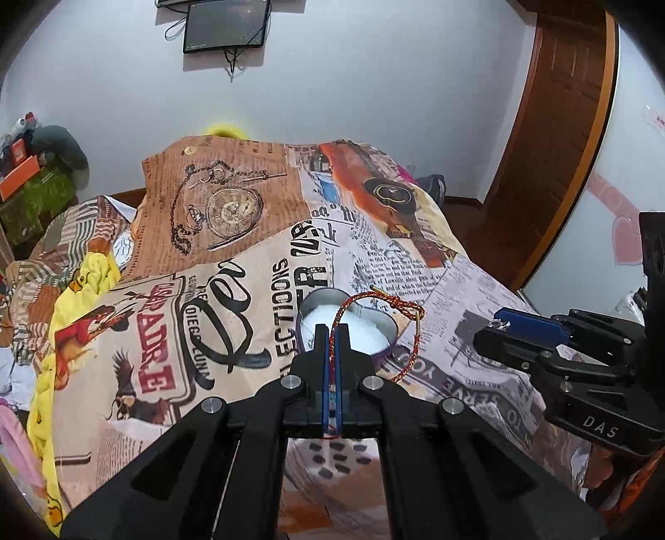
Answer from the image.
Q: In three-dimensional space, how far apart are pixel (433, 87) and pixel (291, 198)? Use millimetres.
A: 1411 millimetres
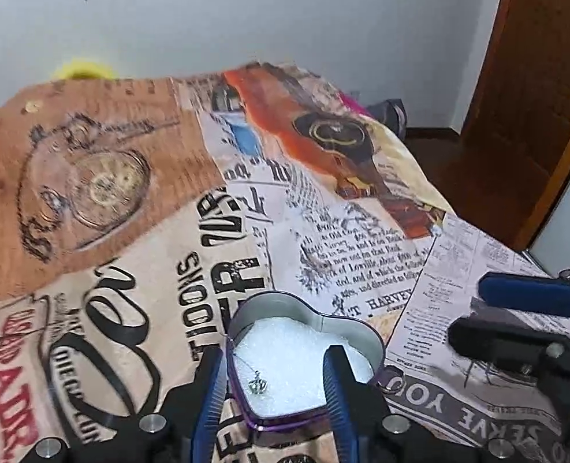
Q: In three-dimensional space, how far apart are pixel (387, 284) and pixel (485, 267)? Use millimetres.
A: 119 millimetres
